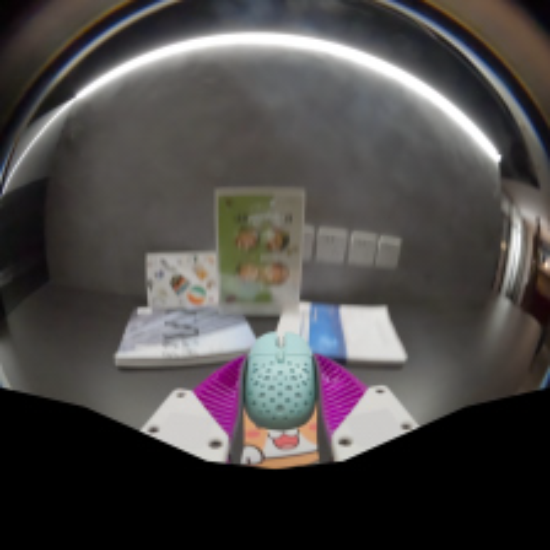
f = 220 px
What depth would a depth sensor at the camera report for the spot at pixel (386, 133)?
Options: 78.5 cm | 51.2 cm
51.2 cm

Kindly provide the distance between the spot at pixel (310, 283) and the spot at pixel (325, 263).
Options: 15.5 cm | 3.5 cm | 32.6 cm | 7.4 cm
7.4 cm

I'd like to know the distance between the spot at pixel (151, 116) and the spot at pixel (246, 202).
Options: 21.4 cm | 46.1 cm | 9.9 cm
46.1 cm

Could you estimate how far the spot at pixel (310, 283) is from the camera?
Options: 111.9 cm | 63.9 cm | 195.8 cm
63.9 cm

